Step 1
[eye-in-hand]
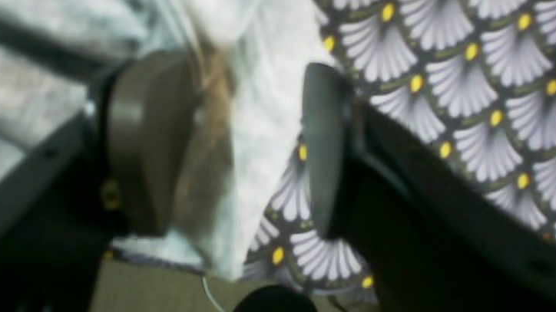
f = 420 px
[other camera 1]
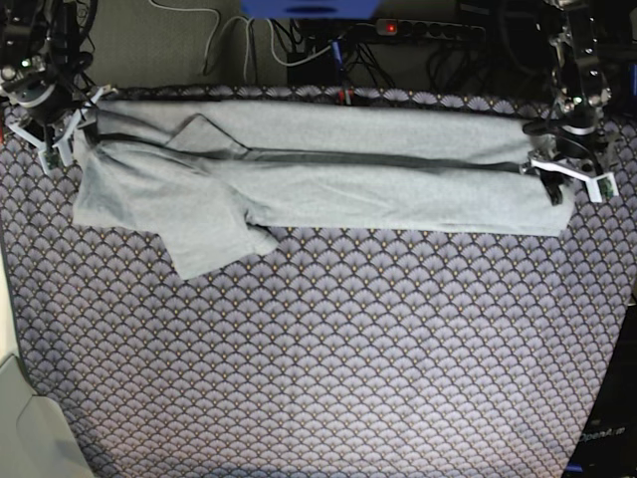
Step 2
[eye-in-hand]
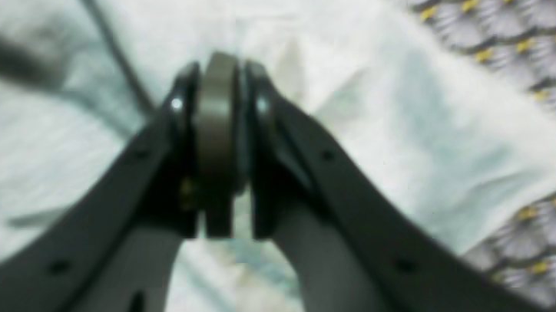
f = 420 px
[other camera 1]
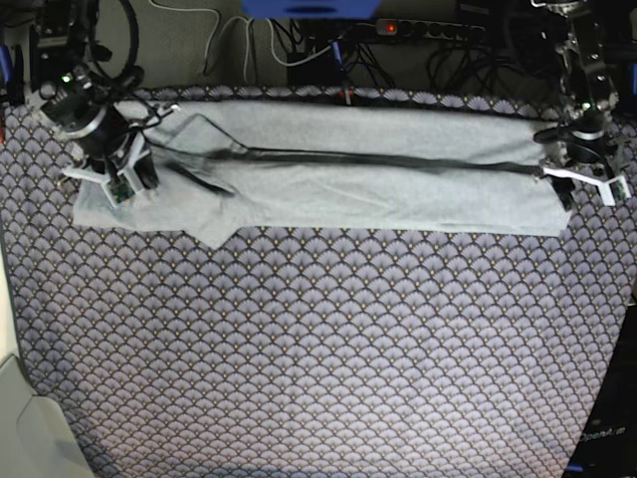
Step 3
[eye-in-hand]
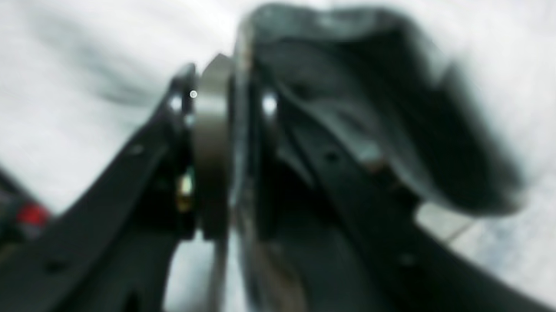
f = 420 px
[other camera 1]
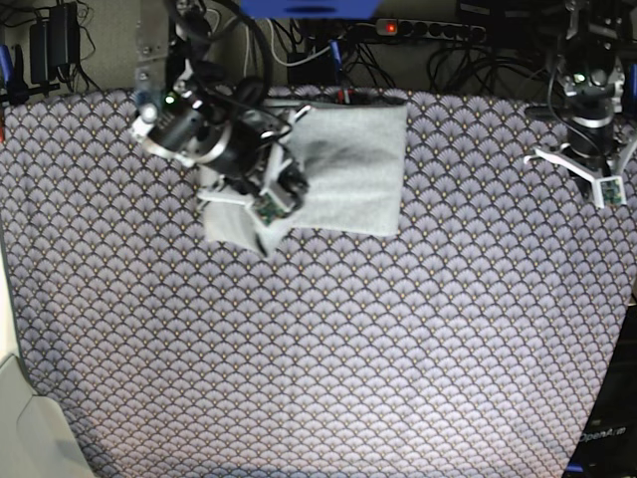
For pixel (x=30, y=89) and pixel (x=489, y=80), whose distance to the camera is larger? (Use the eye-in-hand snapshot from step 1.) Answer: pixel (x=489, y=80)
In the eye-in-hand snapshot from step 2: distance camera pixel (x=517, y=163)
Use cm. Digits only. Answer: 18
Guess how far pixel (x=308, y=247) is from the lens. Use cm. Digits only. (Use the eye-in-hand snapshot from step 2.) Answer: 8
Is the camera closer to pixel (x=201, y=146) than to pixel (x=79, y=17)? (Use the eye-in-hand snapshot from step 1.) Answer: No.
